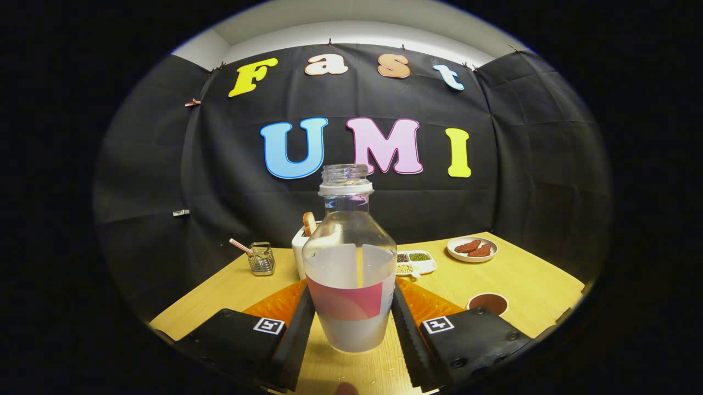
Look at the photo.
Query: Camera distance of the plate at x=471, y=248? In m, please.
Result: The plate at x=471, y=248 sits 0.523 meters from the camera.
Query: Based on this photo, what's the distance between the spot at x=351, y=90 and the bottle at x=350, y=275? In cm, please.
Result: Going straight from the spot at x=351, y=90 to the bottle at x=350, y=275 covers 88.6 centimeters.
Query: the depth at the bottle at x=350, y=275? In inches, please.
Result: The bottle at x=350, y=275 appears at a camera distance of 3.7 inches.
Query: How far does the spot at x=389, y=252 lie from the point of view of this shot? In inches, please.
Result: The camera sees the spot at x=389, y=252 at a depth of 4.0 inches.
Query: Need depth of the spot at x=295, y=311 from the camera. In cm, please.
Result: The spot at x=295, y=311 appears at a camera distance of 8.7 centimeters.
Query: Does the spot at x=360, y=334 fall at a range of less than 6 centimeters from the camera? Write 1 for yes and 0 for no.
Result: 0
